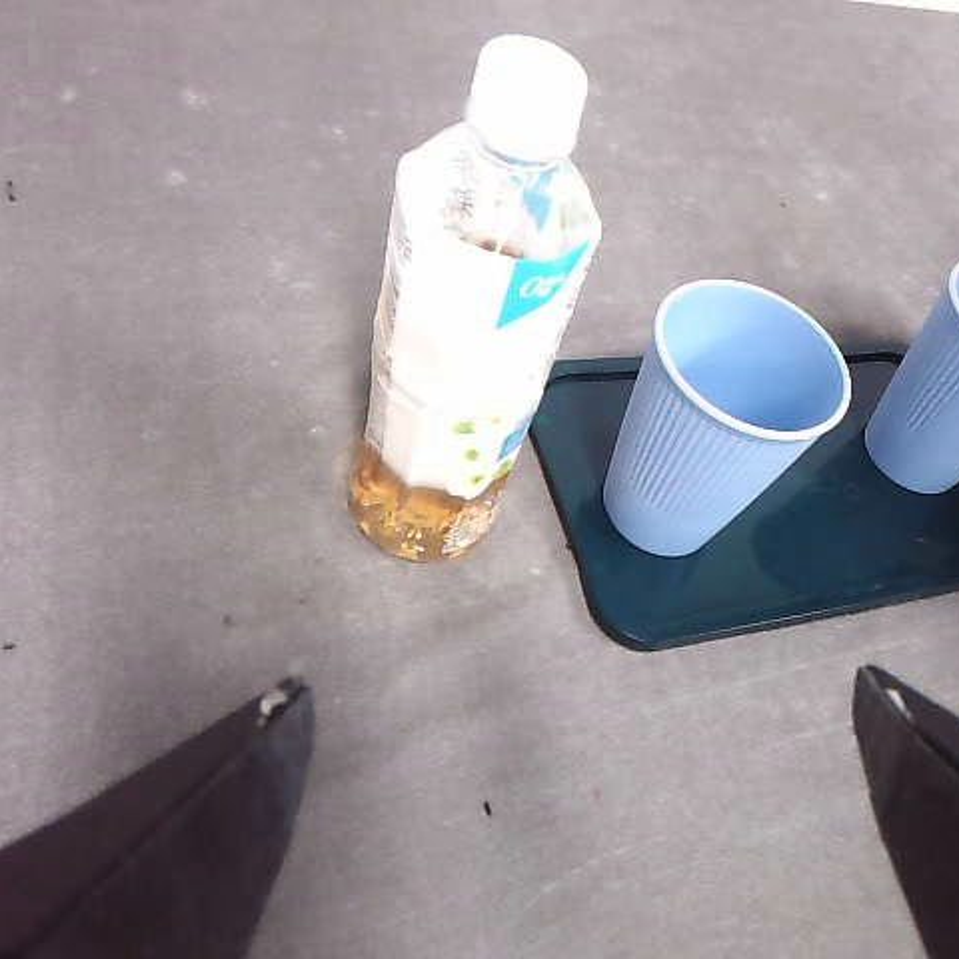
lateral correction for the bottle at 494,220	0.027 metres to the left
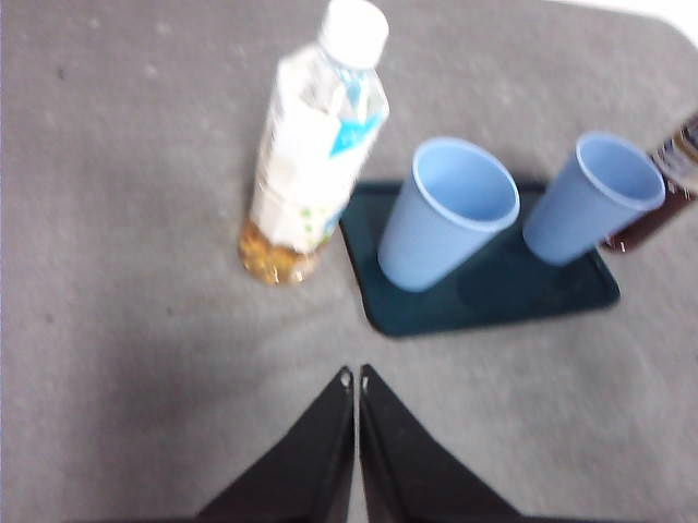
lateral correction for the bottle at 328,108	0.016 metres to the left
